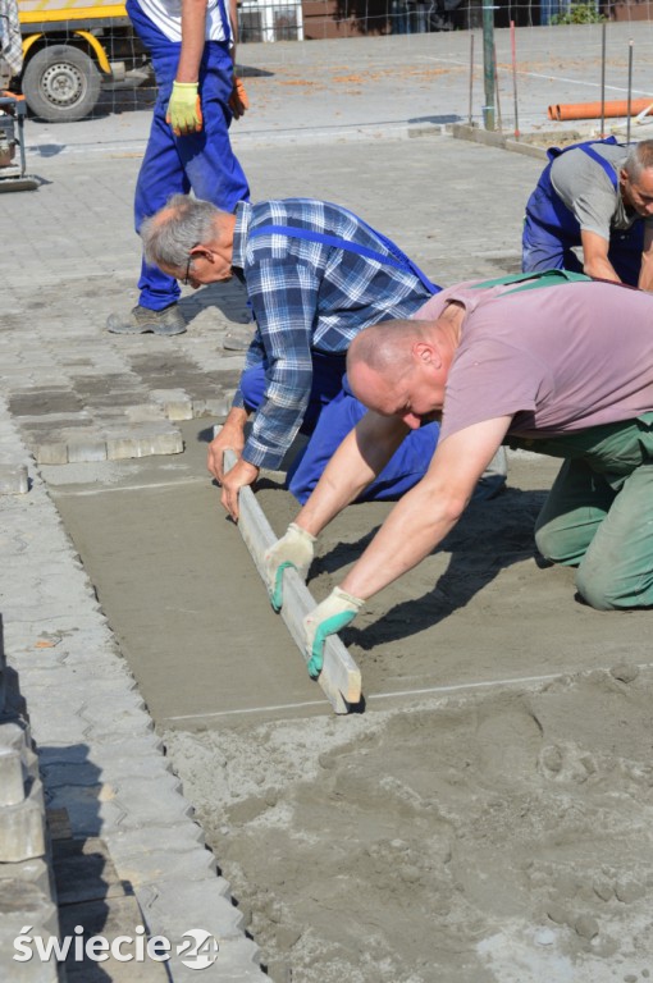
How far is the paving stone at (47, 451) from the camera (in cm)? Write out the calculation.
Edges: (31, 452), (68, 452)
True span ≈ 15.9 cm
Span in the image = 68 - 31 = 37 px
Focal length ≈ 1400 px
Depth = focal length * true span / span in the image = 1400 * 15.9 / 37 = 601.6 cm
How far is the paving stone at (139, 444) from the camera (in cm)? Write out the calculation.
Edges: (105, 445), (182, 437)
True span ≈ 33.6 cm
Span in the image = sqrt((182 - 105)^2 + (445 - 437)^2) = 77 px
Depth = focal length * true span / span in the image = 1400 * 33.6 / 77 = 610.9 cm
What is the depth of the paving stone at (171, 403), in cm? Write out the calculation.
Edges: (151, 402), (192, 402)
True span ≈ 19.2 cm
Span in the image = 192 - 151 = 41 px
Depth = focal length * true span / span in the image = 1400 * 19.2 / 41 = 655.6 cm
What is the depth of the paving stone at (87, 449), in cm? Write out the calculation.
Edges: (67, 450), (106, 448)
True span ≈ 17.3 cm
Span in the image = sqrt((106 - 67)^2 + (450 - 448)^2) = 39 px
Depth = focal length * true span / span in the image = 1400 * 17.3 / 39 = 621.0 cm
